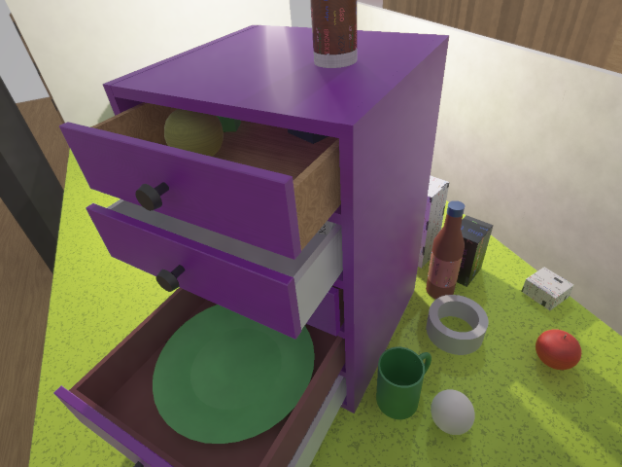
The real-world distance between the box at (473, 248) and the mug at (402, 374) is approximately 11.8 inches.
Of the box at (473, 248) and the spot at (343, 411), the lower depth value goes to the spot at (343, 411).
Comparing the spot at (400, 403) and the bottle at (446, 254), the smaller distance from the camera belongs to the spot at (400, 403).
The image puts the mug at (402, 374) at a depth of 27.5 inches.
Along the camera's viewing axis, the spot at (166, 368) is 24.4 inches out.
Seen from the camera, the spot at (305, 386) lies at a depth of 22.7 inches.
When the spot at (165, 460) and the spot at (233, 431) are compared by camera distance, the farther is the spot at (233, 431).
